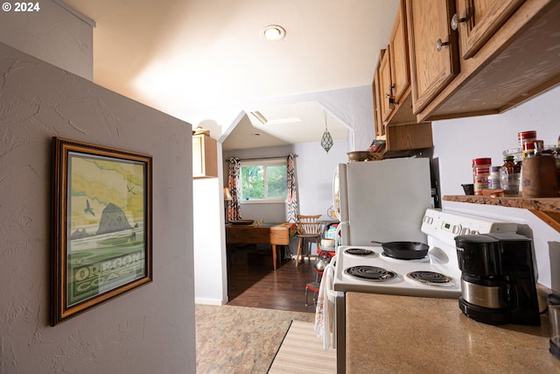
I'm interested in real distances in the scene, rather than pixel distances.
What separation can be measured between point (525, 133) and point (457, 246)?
0.40 metres

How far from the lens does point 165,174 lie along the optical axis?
1.45 meters

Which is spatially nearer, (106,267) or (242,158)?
(106,267)

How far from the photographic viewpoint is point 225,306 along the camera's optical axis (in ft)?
9.53

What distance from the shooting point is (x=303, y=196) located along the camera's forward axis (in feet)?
17.4

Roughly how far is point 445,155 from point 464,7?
1188 millimetres

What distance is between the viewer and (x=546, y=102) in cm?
79

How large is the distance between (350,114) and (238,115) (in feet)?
4.28

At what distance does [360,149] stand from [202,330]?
7.96ft

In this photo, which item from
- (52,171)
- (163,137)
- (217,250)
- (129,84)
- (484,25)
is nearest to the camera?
(484,25)

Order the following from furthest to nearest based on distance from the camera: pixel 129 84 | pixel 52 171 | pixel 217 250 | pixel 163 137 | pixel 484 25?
pixel 217 250
pixel 129 84
pixel 163 137
pixel 52 171
pixel 484 25

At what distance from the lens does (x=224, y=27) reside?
1556 millimetres

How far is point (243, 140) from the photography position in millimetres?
4828

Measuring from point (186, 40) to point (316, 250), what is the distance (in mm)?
4295

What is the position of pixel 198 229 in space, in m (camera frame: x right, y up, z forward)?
(-1.02, -0.53, 3.00)

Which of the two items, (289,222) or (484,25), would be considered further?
(289,222)

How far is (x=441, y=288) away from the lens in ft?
3.27

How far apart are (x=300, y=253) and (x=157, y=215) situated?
152 inches

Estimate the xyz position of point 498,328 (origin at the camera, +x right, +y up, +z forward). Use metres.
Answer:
(0.66, -0.43, 0.73)

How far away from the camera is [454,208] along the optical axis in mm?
1541

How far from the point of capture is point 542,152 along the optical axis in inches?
22.4

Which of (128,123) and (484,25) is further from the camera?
(128,123)

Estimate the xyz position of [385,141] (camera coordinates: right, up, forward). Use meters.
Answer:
(0.83, 0.36, 1.91)
